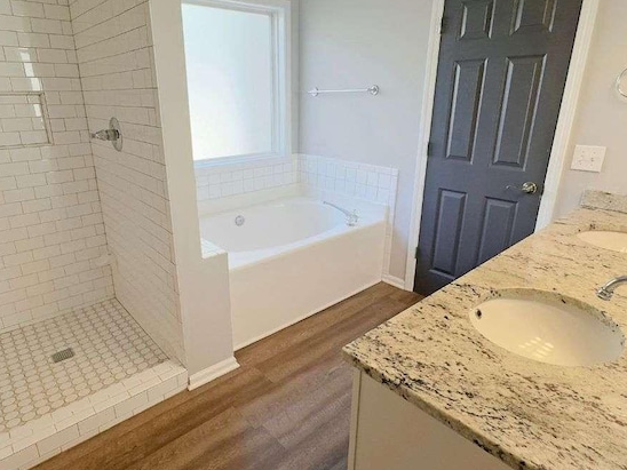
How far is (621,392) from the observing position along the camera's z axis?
2.28ft

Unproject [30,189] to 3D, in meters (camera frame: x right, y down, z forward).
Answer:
(-1.63, -0.27, 2.24)

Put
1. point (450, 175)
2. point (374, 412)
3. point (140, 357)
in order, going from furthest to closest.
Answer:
point (450, 175) → point (140, 357) → point (374, 412)

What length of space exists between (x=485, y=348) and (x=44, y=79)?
2542 mm

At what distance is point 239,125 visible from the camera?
319 centimetres

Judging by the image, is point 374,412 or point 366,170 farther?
point 366,170

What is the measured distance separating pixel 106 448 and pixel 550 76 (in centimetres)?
273

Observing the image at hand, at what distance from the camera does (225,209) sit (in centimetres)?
312

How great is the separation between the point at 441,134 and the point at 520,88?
20.8 inches

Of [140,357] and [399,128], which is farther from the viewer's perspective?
[399,128]

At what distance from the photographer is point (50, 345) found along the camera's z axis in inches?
86.7

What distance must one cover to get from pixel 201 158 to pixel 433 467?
277 centimetres

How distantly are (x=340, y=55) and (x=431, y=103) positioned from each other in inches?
35.6

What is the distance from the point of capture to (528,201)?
7.04 ft

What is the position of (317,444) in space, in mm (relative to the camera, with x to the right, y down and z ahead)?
(19, 892, 1638)

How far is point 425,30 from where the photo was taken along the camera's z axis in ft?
7.80

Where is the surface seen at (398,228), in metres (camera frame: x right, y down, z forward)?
(0.65, -0.05, 2.87)

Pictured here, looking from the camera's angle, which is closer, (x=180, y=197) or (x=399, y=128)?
(x=180, y=197)

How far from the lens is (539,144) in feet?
6.66

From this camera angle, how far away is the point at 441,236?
2.62 meters

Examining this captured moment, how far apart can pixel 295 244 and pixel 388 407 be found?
5.56ft

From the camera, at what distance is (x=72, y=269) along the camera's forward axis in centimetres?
250

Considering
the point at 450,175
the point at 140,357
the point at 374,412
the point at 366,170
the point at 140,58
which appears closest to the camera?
the point at 374,412
